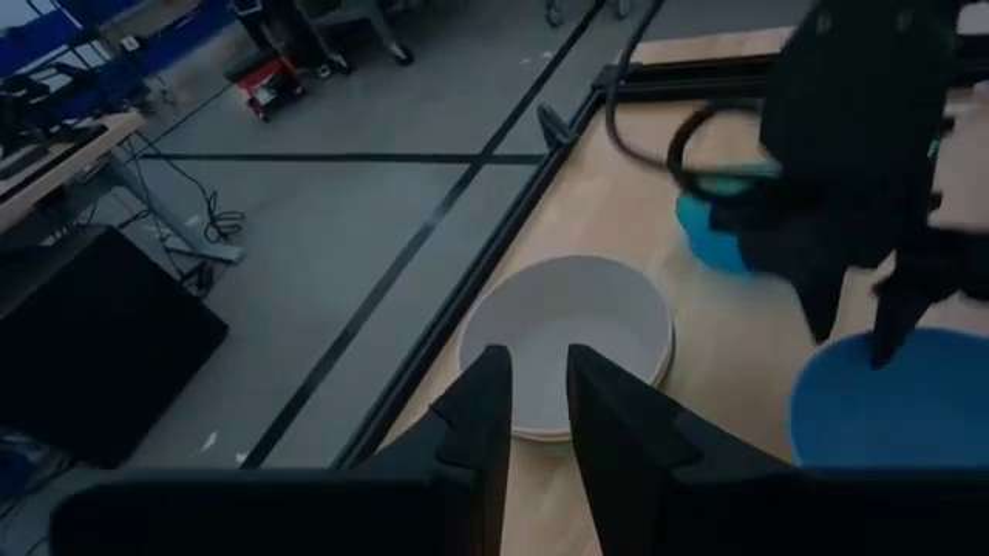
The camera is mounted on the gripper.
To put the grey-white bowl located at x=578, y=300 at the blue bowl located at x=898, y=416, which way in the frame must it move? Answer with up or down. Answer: down
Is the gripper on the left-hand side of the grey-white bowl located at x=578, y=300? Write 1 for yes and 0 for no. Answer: 1
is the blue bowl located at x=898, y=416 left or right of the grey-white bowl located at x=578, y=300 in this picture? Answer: right
